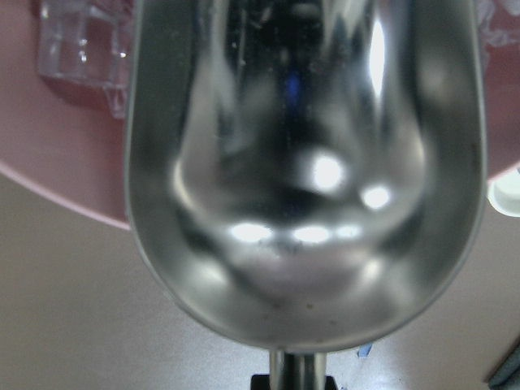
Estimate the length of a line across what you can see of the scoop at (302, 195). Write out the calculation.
True span ≈ 10.2 cm
Opposite edges: (127, 195), (483, 195)
Apparent span = 483 - 127 = 356 px
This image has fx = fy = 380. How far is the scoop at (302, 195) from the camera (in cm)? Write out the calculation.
Distance from the camera = focal length * true span / apparent span = 380 * 10.2 / 356 = 10.9 cm
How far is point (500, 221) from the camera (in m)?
0.261
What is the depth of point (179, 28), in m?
0.096
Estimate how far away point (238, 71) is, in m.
0.095
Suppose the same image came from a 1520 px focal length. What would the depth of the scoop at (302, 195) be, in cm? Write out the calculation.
Distance from the camera = focal length * true span / apparent span = 1520 * 10.2 / 356 = 43.6 cm
